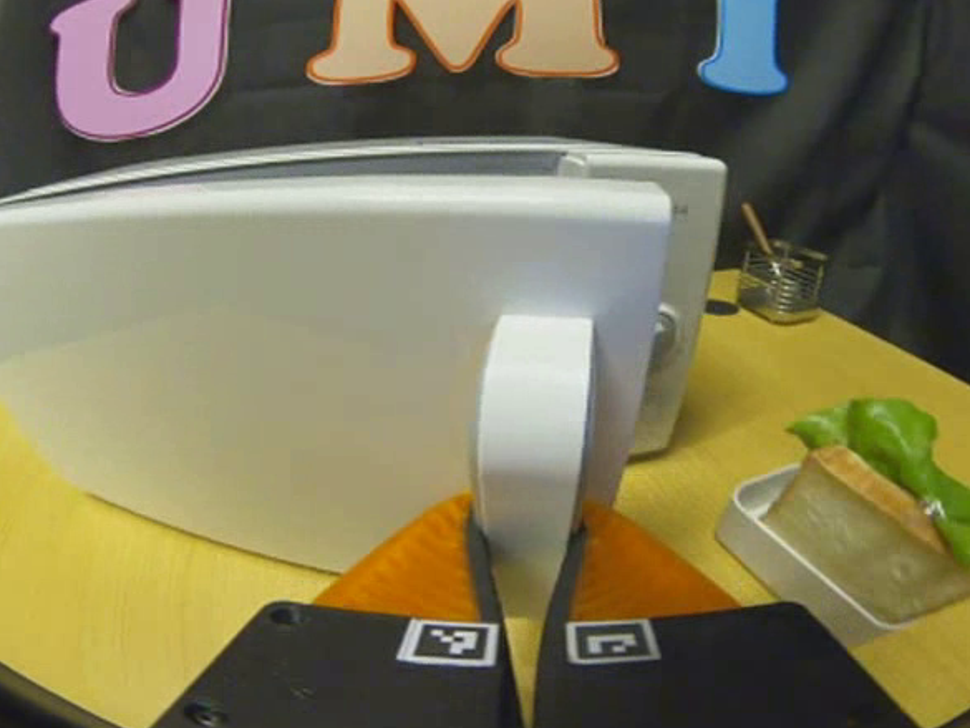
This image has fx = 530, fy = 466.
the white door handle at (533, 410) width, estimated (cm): 2
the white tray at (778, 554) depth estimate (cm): 20
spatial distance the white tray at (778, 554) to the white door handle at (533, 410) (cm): 18
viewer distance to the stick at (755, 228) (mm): 621
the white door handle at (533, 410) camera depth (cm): 11
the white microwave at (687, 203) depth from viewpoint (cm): 25
